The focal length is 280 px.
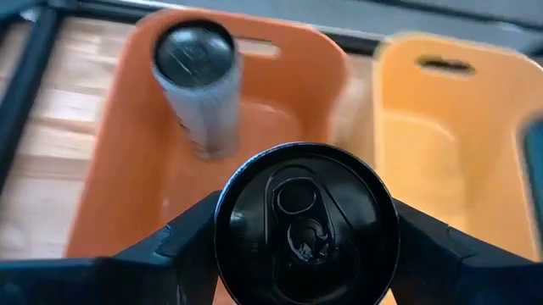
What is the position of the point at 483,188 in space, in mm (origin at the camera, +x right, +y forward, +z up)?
(239, 311, -38)

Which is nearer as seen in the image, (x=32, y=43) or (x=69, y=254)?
(x=69, y=254)

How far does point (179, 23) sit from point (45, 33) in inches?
9.86

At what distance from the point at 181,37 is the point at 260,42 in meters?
0.10

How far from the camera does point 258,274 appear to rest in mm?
74

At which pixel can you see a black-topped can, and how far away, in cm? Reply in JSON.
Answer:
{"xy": [306, 222], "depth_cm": 7.6}

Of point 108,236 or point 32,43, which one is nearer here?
point 108,236

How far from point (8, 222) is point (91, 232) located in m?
0.16

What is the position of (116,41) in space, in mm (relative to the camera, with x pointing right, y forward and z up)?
(-197, 341, 142)

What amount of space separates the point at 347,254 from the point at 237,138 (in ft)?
0.82

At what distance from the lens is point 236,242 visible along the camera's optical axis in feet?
0.25

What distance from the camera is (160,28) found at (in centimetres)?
22.6

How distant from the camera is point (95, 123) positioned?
1.010ft

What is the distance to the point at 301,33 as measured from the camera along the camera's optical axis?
9.43 inches

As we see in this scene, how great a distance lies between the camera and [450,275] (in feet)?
0.20

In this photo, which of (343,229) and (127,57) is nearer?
(343,229)

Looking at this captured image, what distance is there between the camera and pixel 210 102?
18.2 cm

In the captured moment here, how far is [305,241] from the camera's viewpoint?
0.07 metres
